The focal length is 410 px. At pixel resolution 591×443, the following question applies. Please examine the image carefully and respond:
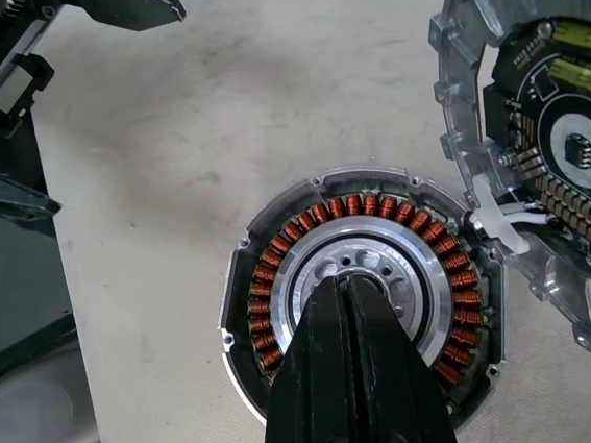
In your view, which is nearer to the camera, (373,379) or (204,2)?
(373,379)

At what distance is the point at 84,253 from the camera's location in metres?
0.196

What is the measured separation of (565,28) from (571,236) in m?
0.045

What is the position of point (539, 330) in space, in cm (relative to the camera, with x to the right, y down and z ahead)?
(8.0, 3.6, 13.4)

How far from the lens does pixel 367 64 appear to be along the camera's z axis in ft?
0.624

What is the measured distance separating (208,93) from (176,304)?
0.350ft

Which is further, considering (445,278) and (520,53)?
(445,278)

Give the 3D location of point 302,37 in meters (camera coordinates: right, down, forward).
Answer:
(0.004, -0.091, 0.205)

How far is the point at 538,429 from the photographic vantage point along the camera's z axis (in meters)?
0.126

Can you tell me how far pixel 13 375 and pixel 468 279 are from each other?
1.166 ft

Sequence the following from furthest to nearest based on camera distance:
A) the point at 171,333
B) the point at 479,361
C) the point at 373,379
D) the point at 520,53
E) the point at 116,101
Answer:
the point at 116,101
the point at 171,333
the point at 479,361
the point at 520,53
the point at 373,379

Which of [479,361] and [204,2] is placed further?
[204,2]

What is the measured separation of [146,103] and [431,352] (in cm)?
18.5

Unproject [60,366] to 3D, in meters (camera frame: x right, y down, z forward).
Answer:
(-0.191, 0.118, 0.333)

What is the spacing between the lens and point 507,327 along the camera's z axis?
0.366 ft

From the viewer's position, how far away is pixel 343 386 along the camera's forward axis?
0.064 metres

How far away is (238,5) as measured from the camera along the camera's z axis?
0.733 ft

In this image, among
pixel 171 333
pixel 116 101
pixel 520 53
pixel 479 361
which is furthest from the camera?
pixel 116 101

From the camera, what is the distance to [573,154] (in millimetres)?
83

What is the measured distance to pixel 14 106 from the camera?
0.596ft

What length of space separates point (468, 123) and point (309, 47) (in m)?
0.118

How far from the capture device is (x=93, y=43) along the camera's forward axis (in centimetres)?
24.7

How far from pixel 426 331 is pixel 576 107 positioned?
0.070m
